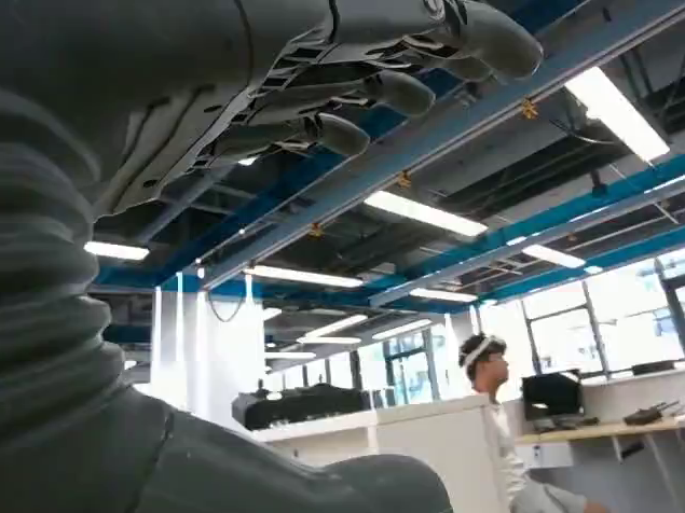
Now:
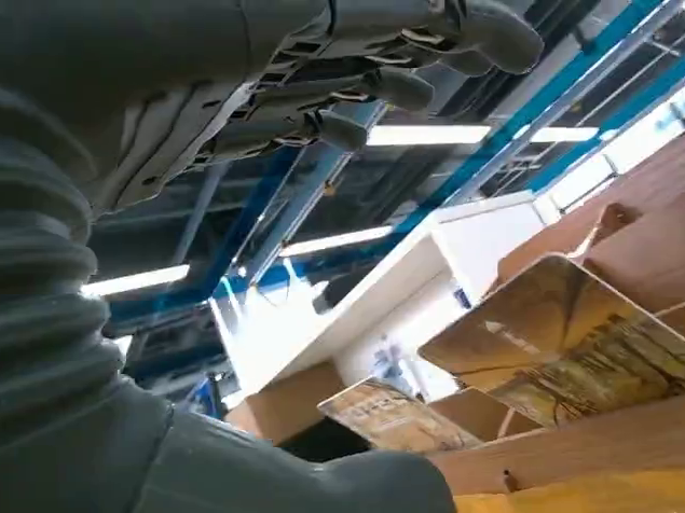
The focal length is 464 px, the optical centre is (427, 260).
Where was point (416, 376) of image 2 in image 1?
hidden
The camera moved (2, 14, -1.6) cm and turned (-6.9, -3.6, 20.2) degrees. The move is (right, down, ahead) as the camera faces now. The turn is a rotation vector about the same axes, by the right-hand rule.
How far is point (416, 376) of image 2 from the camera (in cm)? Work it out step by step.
Match in image 1: hidden, so can't triangulate
Estimated depth ≈ 85.9 cm
